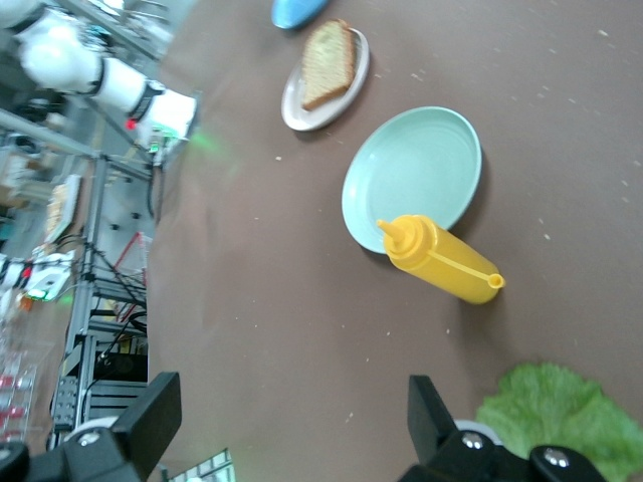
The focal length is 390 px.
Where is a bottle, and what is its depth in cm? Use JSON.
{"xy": [418, 246], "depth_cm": 29.5}
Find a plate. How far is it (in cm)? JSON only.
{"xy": [418, 166], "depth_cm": 50.6}
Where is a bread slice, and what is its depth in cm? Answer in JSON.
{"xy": [329, 50], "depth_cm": 67.9}
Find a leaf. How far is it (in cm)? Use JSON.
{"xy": [544, 406], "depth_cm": 32.9}
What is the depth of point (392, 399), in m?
0.43
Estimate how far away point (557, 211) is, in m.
0.38
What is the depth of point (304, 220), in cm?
63.8
